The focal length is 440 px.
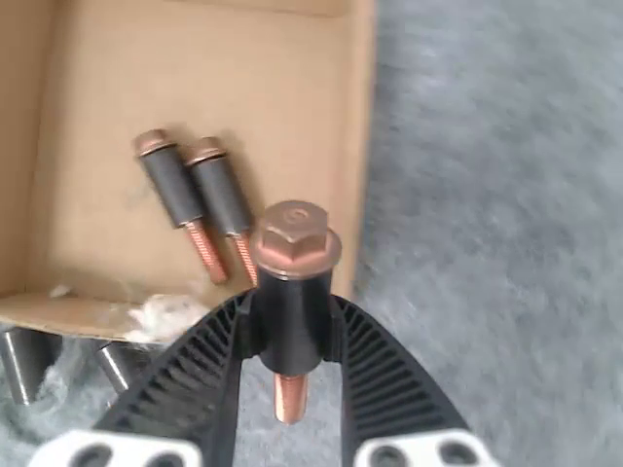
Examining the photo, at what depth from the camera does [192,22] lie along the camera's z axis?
222mm

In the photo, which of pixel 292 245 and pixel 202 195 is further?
pixel 202 195

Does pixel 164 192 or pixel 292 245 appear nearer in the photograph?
pixel 292 245

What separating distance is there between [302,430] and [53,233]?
6.14 inches

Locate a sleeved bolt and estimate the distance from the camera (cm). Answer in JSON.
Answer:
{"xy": [294, 244], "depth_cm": 10.1}

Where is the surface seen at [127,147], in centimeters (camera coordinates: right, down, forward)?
(-9.7, -4.3, 21.9)

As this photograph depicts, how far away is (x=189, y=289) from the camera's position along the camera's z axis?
0.715ft

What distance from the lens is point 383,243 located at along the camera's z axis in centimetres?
22.3

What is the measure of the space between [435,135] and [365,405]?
0.17 metres

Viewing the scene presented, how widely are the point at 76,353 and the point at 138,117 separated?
0.393 feet

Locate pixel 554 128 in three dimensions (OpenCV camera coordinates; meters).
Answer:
(0.122, -0.055, 0.231)

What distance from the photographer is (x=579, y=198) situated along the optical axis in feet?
0.75

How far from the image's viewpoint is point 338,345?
0.371 ft

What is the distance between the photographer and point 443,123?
0.748ft

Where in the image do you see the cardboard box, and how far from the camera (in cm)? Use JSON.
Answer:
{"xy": [205, 68], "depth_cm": 22.3}

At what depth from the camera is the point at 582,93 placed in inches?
9.16

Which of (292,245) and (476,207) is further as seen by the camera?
(476,207)

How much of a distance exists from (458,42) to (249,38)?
0.11 metres

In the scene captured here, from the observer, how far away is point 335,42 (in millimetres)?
225
